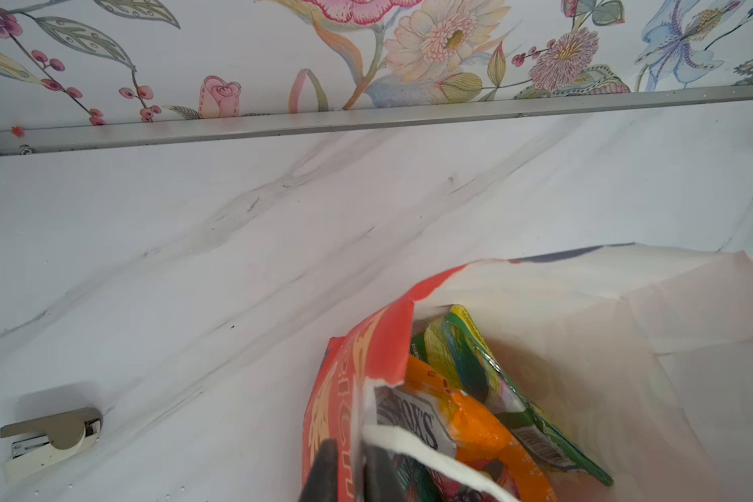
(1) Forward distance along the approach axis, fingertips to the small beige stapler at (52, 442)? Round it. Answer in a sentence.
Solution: The axial distance from the jaws to the small beige stapler at (52, 442) is 0.12 m.
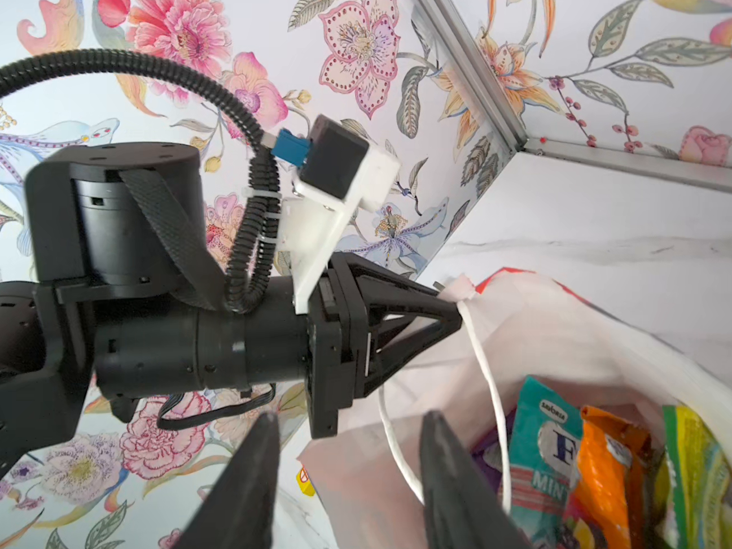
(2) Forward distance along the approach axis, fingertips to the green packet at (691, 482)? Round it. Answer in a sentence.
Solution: The axial distance from the jaws to the green packet at (691, 482) is 0.07 m.
